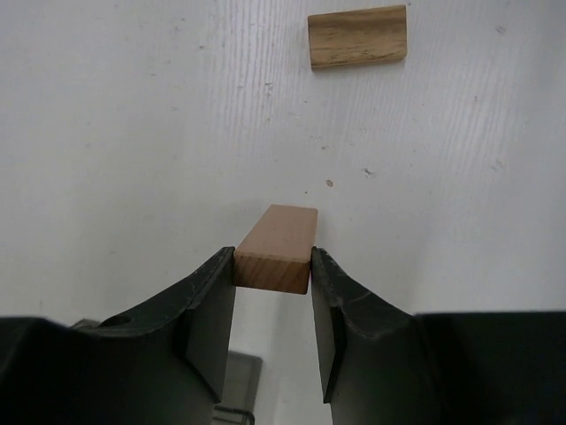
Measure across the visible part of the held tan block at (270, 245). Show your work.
Physical span ≈ 2.9 cm
Endpoints: (240, 242), (310, 251)
Span in pixels = √((310 − 240)² + (251 − 242)²) = 71 px
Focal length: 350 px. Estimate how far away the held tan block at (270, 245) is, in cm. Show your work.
Distance = focal length × physical span ÷ span in pixels = 350 × 2.9 ÷ 71 = 14.3 cm
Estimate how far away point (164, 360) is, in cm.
6.3
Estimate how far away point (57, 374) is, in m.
0.039
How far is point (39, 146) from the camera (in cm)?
25.1
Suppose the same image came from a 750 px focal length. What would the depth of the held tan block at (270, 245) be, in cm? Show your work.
Distance = focal length × physical span ÷ span in pixels = 750 × 2.9 ÷ 71 = 30.6 cm
